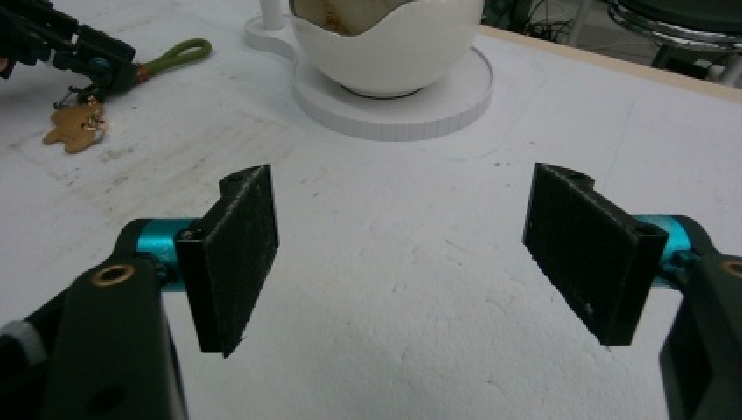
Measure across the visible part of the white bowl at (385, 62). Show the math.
Physical span ≈ 10.9 cm
Edges: (309, 59), (471, 41)
Apparent span = sqrt((471 - 309)^2 + (59 - 41)^2) = 163 px
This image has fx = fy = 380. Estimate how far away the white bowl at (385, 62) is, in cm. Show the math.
Depth = focal length * physical span / apparent span = 380 * 10.9 / 163 = 25.4 cm
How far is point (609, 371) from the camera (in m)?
0.16
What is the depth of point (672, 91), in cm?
31.9
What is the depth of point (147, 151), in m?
0.26
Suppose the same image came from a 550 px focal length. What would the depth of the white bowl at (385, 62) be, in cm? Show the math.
Depth = focal length * physical span / apparent span = 550 * 10.9 / 163 = 36.8 cm
